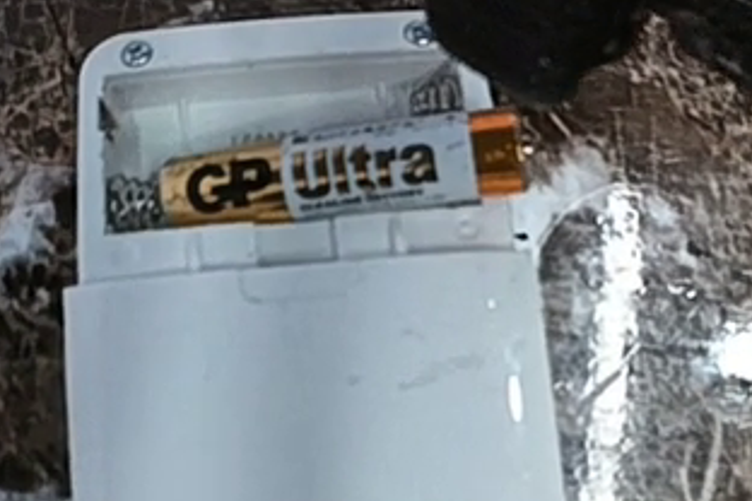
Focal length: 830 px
Q: If the camera were pointing due north, would the printed label at (386, 164) be east or west of the gold battery at (232, 186)?
A: east
Q: When passing the printed label at (386, 164) over to the gold battery at (232, 186), does the object travel leftward in the photo?
A: yes
